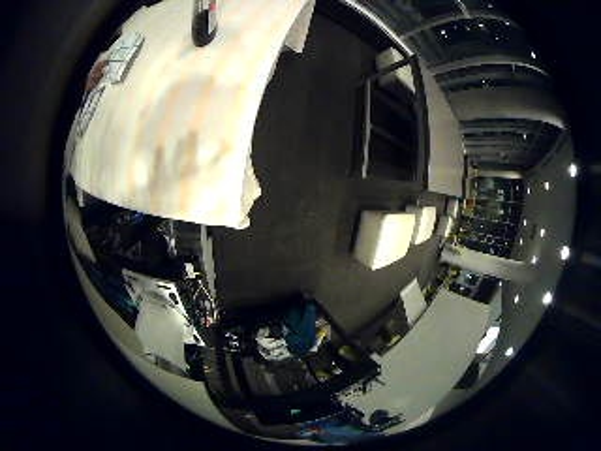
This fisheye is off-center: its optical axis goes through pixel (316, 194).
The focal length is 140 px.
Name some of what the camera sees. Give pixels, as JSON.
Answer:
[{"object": "table", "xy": [179, 113]}, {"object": "lit window", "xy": [385, 235]}]

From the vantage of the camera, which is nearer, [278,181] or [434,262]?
[278,181]

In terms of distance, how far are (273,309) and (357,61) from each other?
2535 mm

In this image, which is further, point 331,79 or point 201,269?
point 331,79

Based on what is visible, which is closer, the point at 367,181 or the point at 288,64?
the point at 288,64

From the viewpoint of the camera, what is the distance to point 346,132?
1147 mm

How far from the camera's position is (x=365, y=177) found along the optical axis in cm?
108.9

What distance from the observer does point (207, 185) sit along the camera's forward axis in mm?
198

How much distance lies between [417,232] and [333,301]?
1.449 meters

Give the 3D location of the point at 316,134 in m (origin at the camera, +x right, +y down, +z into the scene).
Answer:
(-0.023, -0.377, 1.005)

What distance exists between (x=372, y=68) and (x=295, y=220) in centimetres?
191.8

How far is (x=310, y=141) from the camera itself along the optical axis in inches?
38.75

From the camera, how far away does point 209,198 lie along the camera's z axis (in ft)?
0.658

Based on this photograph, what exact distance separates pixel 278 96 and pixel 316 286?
1522 millimetres

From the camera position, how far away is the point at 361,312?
1.516 meters

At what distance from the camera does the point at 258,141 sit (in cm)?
80.6

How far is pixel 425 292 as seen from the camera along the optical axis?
3.510 metres

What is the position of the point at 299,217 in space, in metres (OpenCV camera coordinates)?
(-0.140, 0.217, 0.965)
